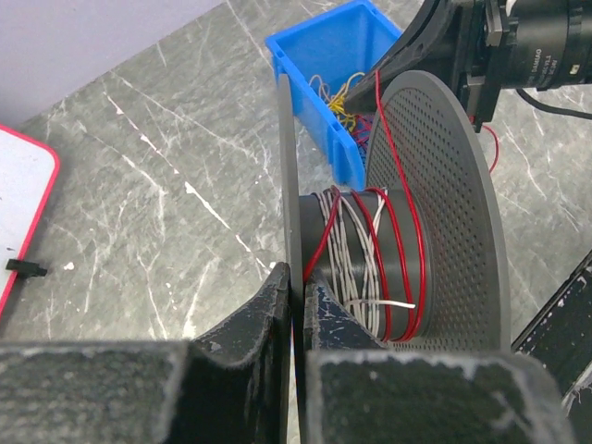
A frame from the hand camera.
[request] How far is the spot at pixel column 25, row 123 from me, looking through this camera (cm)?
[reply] About 64.0 centimetres.
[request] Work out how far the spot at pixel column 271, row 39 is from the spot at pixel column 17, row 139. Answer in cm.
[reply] About 34.4 centimetres.
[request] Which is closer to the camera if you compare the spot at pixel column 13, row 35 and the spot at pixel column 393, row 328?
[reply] The spot at pixel column 393, row 328.
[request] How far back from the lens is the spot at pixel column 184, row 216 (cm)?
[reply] About 53.5 centimetres.
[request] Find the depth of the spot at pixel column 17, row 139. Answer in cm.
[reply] About 51.9 centimetres.
